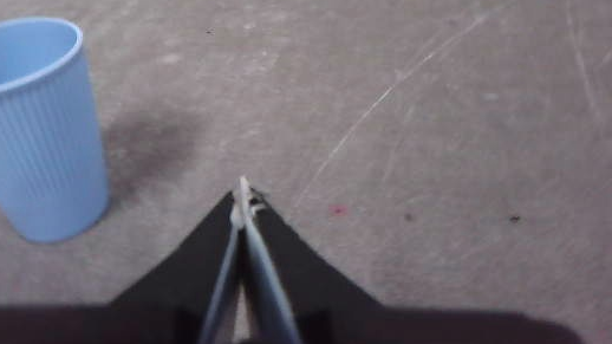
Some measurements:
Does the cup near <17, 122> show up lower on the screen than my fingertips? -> no
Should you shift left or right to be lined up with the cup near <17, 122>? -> left
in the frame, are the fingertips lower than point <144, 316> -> no
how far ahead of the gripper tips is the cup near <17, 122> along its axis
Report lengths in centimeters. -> 11 cm
